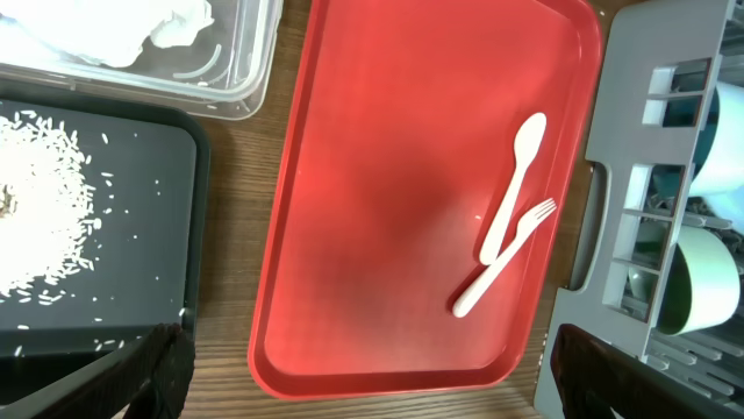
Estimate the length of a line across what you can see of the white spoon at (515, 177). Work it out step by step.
True size ≈ 16.0 cm
Edge pixels: (486, 265), (537, 113)
Size in pixels = √((537 - 486)² + (265 - 113)²) = 160 px
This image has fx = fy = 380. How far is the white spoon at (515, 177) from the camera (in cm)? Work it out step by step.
Depth = focal length · true size / size in pixels = 380 · 16.0 / 160 = 38.0 cm
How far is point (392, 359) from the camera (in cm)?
36.5
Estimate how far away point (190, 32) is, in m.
0.240
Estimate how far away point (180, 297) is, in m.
0.277
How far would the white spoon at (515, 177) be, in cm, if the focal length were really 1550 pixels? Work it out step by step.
Depth = focal length · true size / size in pixels = 1550 · 16.0 / 160 = 155.0 cm
